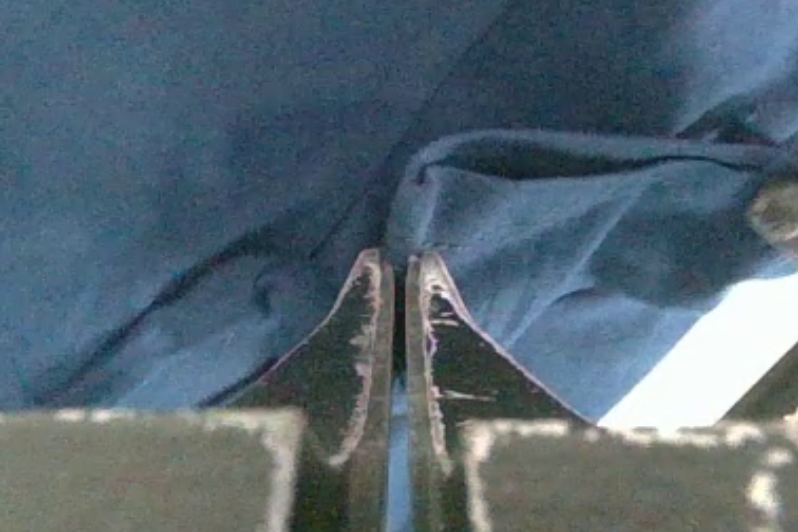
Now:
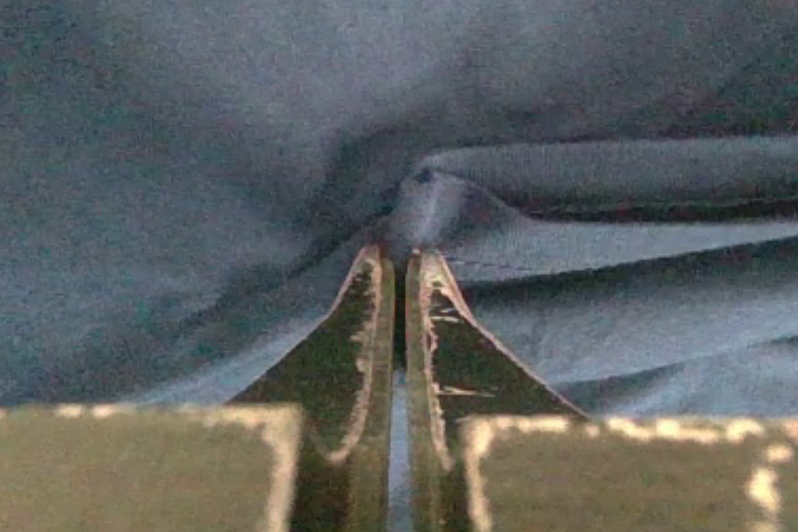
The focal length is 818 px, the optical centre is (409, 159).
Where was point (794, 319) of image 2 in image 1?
[574, 280]
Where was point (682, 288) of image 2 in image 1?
hidden
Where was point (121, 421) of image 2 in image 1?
on the gripper
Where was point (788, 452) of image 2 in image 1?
on the gripper
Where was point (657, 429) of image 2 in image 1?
on the gripper
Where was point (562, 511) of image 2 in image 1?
on the gripper
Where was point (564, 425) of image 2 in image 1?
on the gripper
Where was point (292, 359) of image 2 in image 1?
on the gripper
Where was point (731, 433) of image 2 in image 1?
on the gripper
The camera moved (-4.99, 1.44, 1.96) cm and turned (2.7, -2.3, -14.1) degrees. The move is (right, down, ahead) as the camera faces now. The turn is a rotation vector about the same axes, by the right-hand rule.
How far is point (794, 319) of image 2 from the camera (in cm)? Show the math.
In image 1: (574, 280)
Lens distortion: small
With the camera's turn undone = (574, 280) rotated by (-2.7, 2.3, 14.1) degrees = (570, 362)
Shift in x = 570 - 794 = -224 px
Pixels from centre = 570 - 409 = 161 px
Depth = (focal length * move right - pixels from centre * move ahead) / shift = (818 * (-4.99) - 161 * 1.96) / (-224) = (-4081.82 - 315.56) / (-224) = -4397.38 / (-224) = 19.6 cm
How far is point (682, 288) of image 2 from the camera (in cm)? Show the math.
In image 1: hidden, so can't triangulate
Depth ~ 17.4 cm
